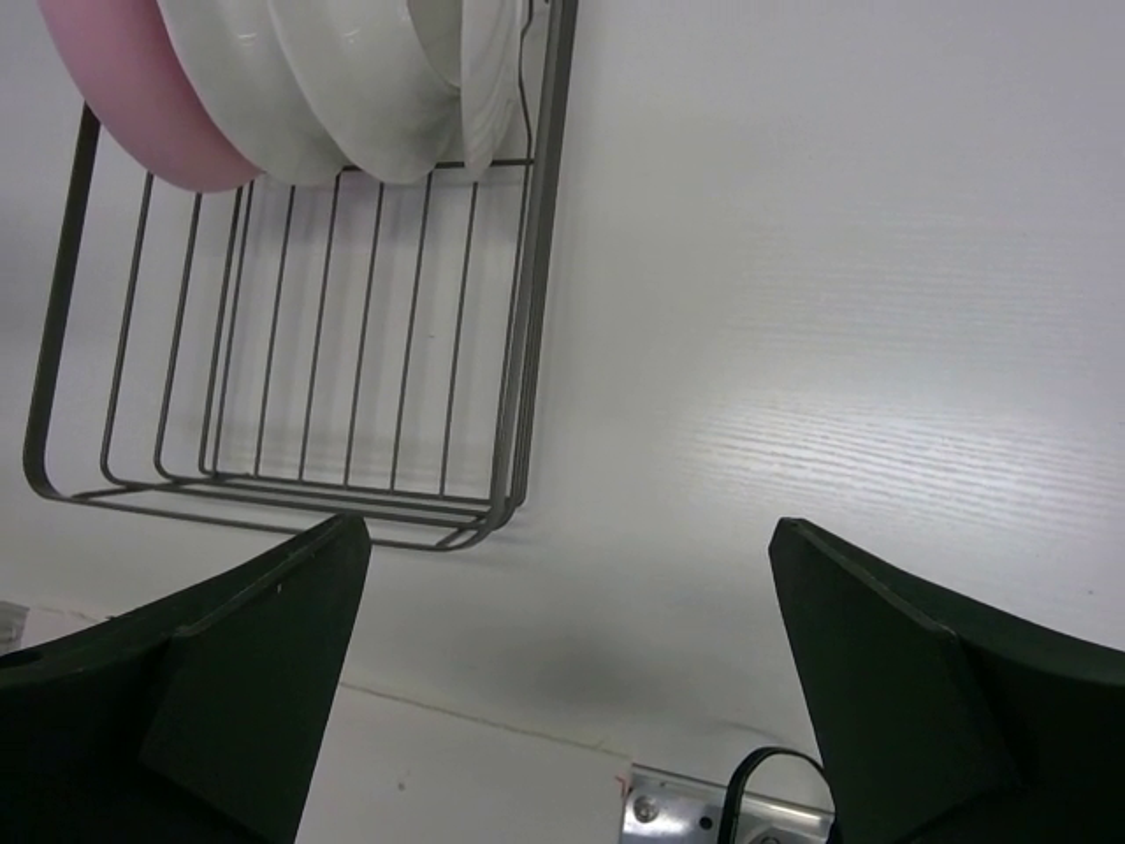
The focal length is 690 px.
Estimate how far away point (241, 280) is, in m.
0.447
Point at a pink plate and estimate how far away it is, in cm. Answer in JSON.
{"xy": [115, 48], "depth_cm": 28.6}
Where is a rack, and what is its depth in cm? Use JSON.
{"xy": [345, 329], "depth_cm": 42.3}
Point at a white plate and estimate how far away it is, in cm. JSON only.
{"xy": [224, 39], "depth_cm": 28.9}
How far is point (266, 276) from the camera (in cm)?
44.2
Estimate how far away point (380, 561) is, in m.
0.401
